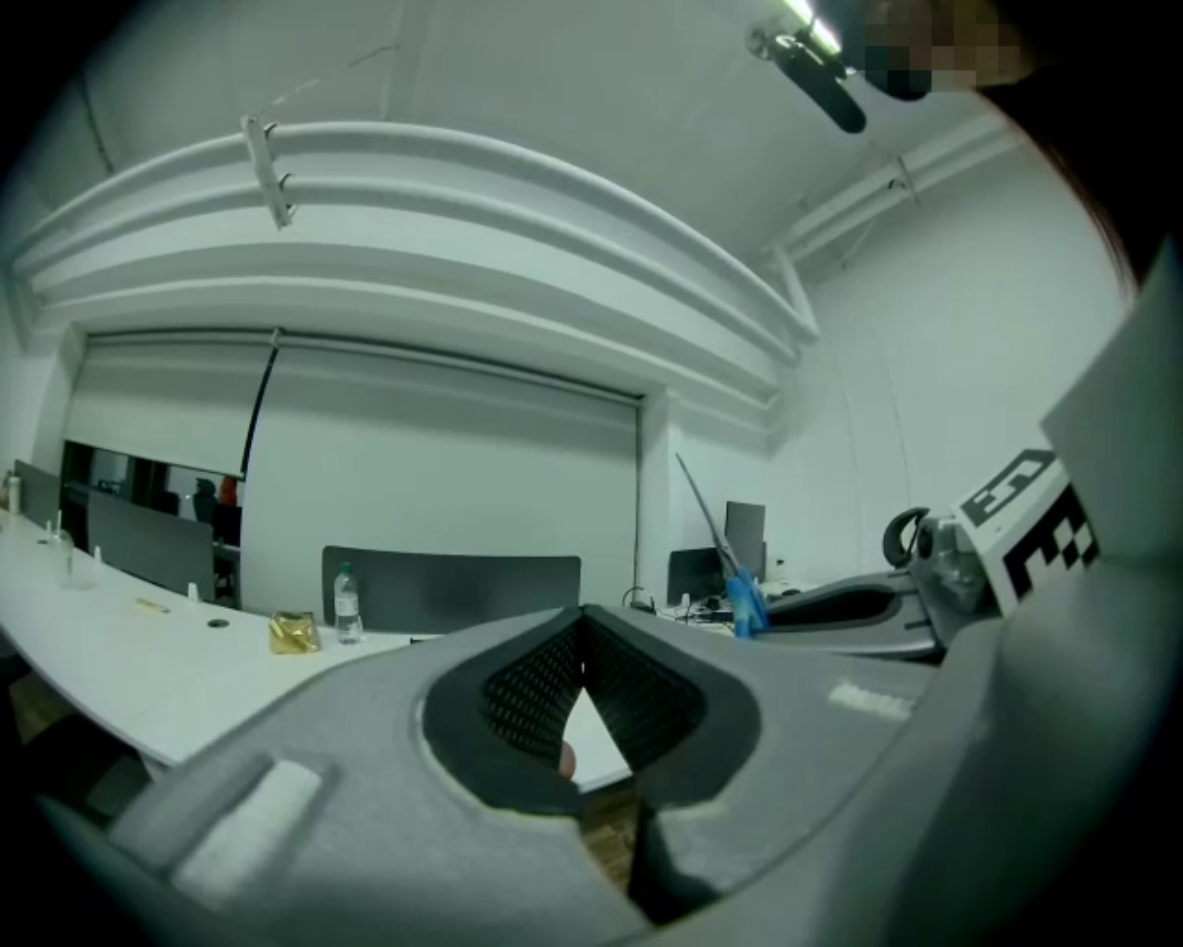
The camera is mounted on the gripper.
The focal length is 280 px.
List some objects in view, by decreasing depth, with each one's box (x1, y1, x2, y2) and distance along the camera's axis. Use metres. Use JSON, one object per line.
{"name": "black computer monitor", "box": [665, 546, 725, 605], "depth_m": 1.200}
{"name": "black computer monitor", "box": [725, 501, 765, 581], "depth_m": 1.126}
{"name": "white roller blind", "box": [242, 348, 638, 616], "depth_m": 0.899}
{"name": "clear plastic bottle", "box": [335, 562, 362, 644], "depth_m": 0.553}

